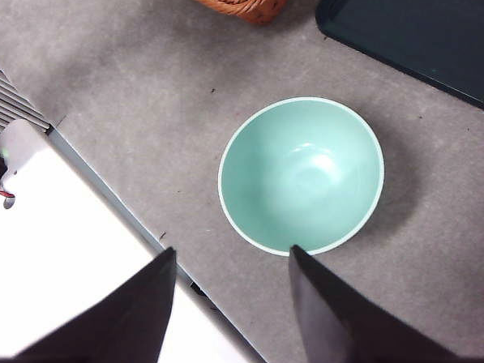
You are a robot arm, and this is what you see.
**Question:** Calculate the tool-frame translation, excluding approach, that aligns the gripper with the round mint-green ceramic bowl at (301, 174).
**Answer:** 6.1 centimeters to the right; 4.6 centimeters down

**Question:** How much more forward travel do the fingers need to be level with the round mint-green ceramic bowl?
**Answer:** 19.0 centimeters

